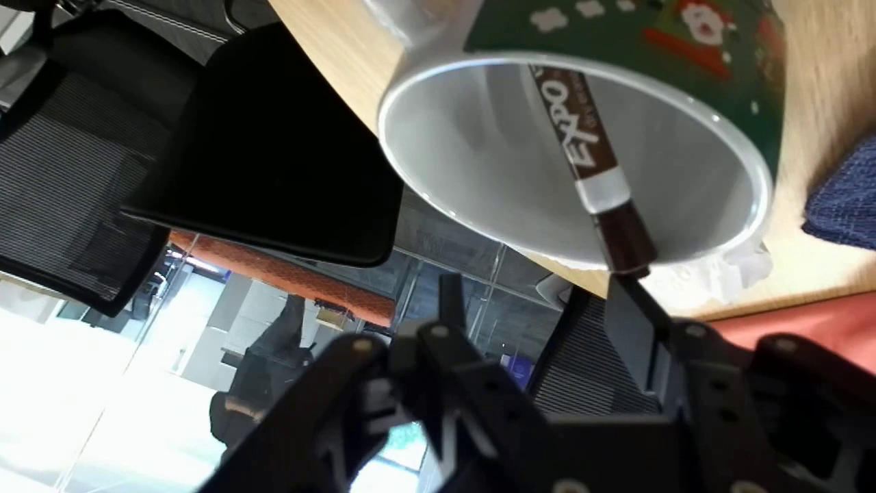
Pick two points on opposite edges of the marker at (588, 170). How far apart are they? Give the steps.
Physical span ~ 1.3 cm
Opposite edges: (573, 177), (617, 159)
Span in pixels = sqrt((617 - 573)**2 + (177 - 159)**2) = 48 px
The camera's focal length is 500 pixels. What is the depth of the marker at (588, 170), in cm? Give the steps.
Depth = focal length * physical span / span in pixels = 500 * 1.3 / 48 = 13.5 cm
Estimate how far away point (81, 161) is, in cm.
118.3
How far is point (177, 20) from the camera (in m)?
1.635
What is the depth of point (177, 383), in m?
4.018
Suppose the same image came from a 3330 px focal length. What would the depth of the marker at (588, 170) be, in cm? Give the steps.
Depth = focal length * physical span / span in pixels = 3330 * 1.3 / 48 = 90.2 cm
